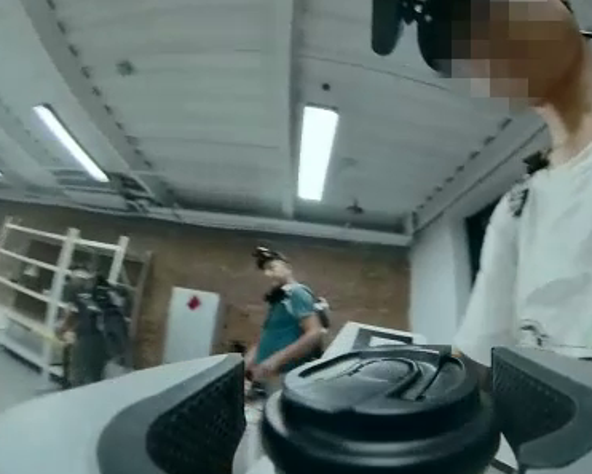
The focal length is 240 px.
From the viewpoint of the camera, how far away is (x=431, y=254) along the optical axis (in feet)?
8.56

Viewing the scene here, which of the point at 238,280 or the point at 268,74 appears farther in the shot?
the point at 238,280

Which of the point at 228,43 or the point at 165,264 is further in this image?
the point at 165,264

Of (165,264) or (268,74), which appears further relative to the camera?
(165,264)

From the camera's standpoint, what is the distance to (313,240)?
11.387 ft

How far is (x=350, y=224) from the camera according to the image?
138.40 inches

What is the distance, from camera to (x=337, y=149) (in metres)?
2.16

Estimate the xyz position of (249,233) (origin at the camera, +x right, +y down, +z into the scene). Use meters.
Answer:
(-0.655, -0.045, 3.500)

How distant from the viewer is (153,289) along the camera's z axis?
10.778 ft

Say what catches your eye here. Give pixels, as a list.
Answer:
- lid (382, 410)

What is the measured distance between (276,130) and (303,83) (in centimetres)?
54.8

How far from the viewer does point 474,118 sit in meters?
1.41

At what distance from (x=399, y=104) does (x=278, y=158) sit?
1.31 m

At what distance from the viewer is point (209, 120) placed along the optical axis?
2079mm

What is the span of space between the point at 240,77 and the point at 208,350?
2.55 m

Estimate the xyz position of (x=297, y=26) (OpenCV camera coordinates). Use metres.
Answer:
(-0.066, -1.238, 1.190)

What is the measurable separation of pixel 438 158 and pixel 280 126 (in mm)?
1457

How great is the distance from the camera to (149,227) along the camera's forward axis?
3.54 meters
